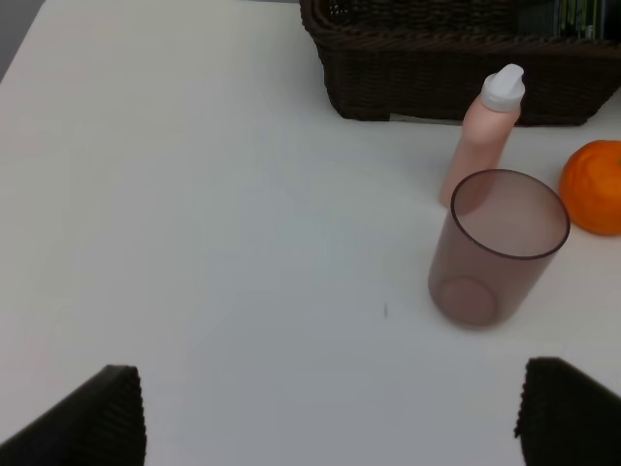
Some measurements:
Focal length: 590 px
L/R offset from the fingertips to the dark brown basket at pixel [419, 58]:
0.079 m right
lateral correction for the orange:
0.199 m right
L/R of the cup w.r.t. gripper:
right
